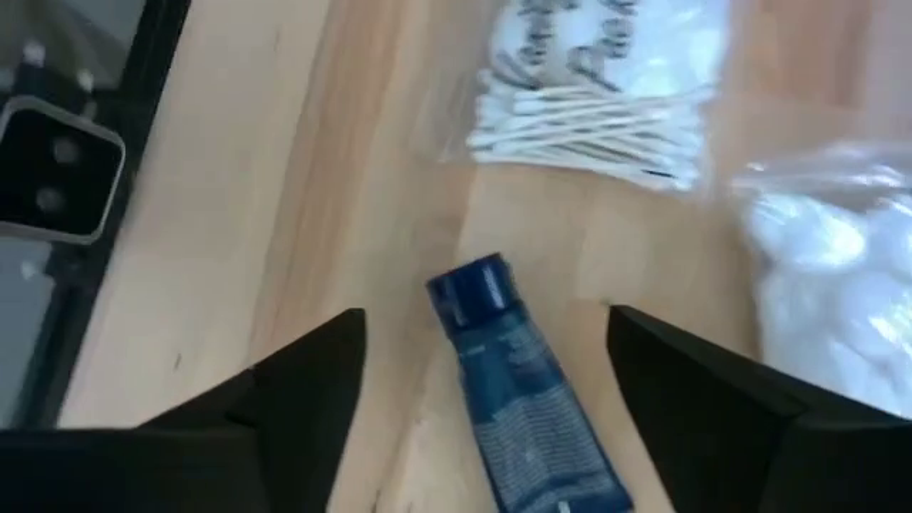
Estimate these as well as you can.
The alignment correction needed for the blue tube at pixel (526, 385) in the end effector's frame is 1.3 centimeters right and 3.6 centimeters down.
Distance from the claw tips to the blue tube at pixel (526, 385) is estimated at 4.9 centimeters.
